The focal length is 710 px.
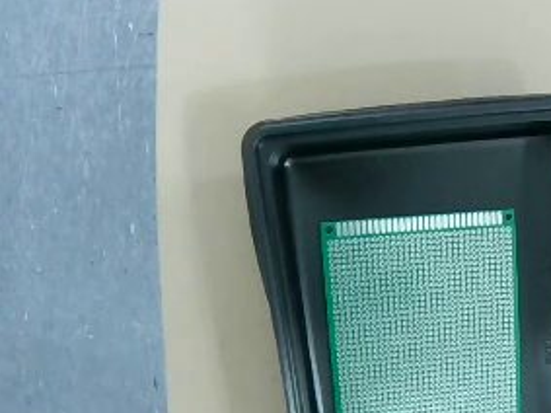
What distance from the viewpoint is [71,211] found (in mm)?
1142

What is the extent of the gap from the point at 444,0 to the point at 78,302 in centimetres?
99.8

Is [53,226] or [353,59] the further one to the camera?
[53,226]

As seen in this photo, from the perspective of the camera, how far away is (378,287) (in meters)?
0.275

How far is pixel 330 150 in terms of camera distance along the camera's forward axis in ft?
0.860

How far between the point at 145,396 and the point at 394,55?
100.3cm

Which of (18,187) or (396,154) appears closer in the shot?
(396,154)

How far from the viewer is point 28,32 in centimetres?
112.5

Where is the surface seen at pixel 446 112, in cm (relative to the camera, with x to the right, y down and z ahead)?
(5.9, -3.4, 23.8)

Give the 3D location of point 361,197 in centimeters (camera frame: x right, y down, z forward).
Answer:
(3.3, -0.4, 27.2)

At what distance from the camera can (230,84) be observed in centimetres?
27.5

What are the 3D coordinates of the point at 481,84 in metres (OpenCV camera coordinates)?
(0.082, -0.051, 0.273)

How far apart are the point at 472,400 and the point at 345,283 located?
7.4 centimetres

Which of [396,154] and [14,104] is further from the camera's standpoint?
[14,104]

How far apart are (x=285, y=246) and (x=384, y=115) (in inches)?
2.36

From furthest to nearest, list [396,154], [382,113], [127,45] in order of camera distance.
[127,45] → [396,154] → [382,113]

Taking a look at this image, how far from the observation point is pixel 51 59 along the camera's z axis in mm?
1127

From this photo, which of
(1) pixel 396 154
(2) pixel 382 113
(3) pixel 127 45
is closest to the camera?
(2) pixel 382 113

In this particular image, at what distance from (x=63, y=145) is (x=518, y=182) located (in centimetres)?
98.1

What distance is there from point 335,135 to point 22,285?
103.1cm

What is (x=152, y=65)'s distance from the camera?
3.680 ft

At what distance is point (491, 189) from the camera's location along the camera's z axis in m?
0.271

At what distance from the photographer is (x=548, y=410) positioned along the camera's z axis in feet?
0.907
